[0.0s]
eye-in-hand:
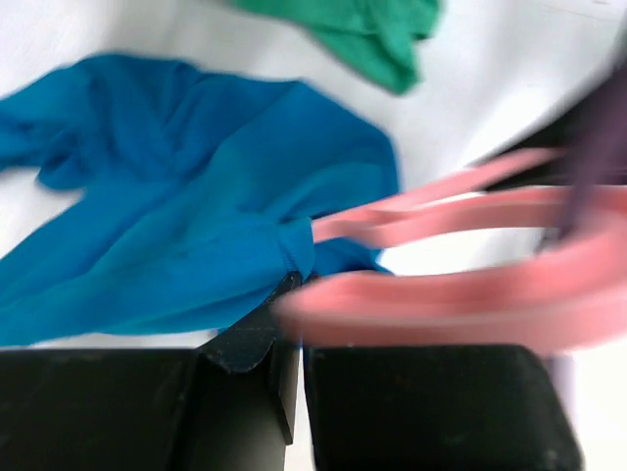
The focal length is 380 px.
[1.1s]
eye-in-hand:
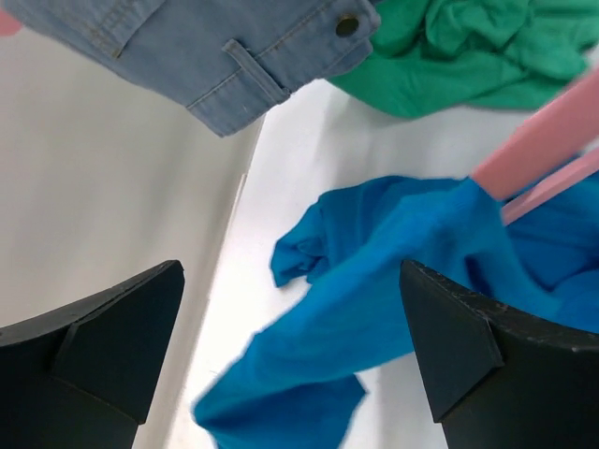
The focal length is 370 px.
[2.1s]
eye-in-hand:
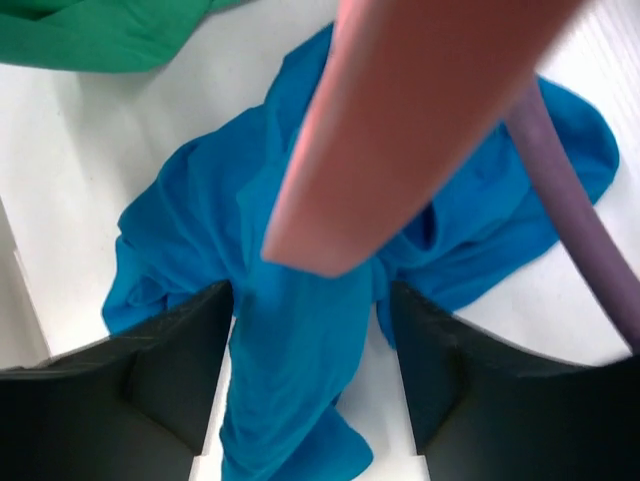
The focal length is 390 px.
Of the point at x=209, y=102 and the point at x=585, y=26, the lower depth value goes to the point at x=585, y=26.
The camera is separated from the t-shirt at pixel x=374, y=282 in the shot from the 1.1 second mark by 0.163 metres.
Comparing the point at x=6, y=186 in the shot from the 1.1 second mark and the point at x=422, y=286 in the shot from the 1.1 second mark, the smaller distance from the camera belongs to the point at x=422, y=286 in the shot from the 1.1 second mark.
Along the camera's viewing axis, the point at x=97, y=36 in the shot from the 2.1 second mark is 0.360 metres out.
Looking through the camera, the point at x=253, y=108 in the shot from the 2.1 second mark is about 0.316 metres away.
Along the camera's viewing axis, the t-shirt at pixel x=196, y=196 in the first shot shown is 0.349 metres out.
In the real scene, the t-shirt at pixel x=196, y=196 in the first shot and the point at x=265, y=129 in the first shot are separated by 0.090 metres, point to point.
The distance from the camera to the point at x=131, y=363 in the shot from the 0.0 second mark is 0.033 metres.
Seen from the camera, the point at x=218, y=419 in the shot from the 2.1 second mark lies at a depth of 0.387 metres.
